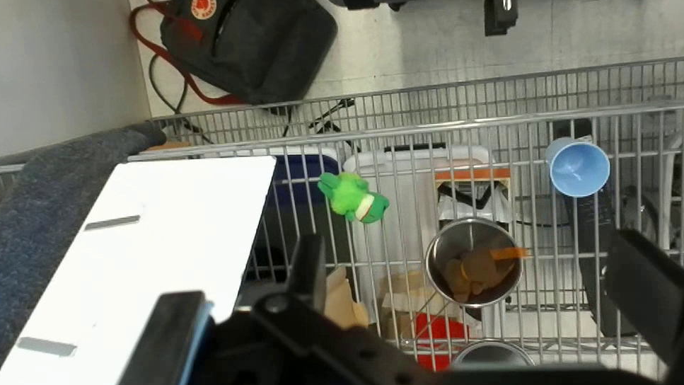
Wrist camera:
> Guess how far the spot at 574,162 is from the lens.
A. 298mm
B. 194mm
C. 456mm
C
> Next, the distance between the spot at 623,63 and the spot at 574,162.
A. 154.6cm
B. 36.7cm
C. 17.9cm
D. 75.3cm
D
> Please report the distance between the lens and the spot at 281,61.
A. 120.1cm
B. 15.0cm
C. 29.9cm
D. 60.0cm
A
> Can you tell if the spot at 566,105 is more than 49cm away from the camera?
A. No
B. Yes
B
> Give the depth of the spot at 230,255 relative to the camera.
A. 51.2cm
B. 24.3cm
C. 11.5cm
A
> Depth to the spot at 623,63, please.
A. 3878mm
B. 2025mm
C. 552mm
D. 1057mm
D
